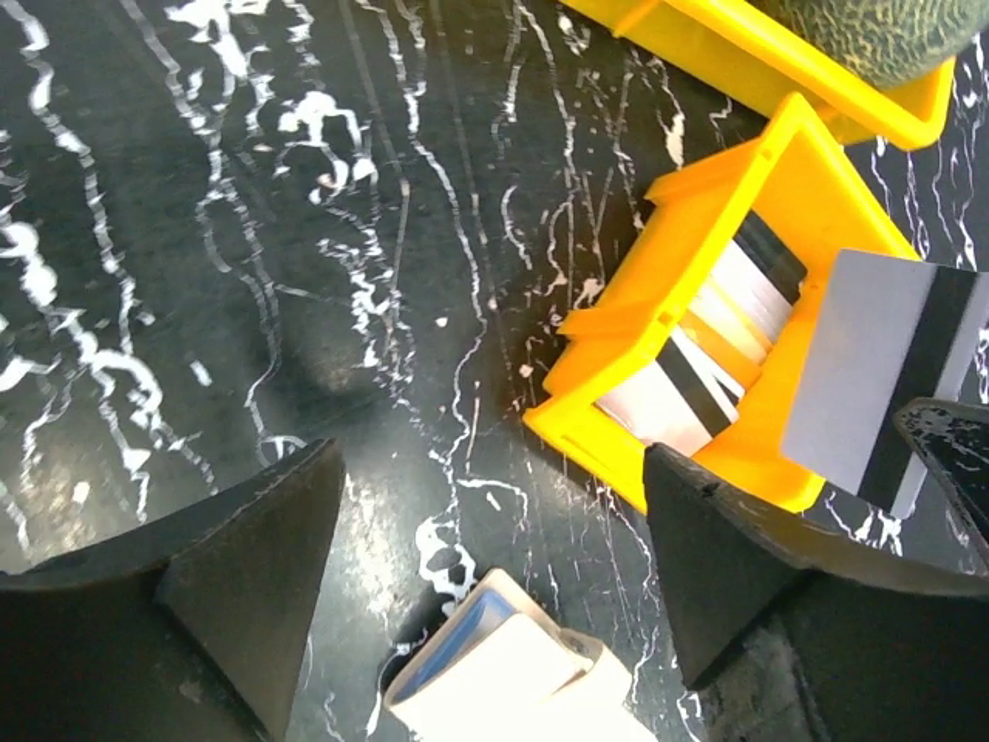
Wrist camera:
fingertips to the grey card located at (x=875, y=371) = 15 cm
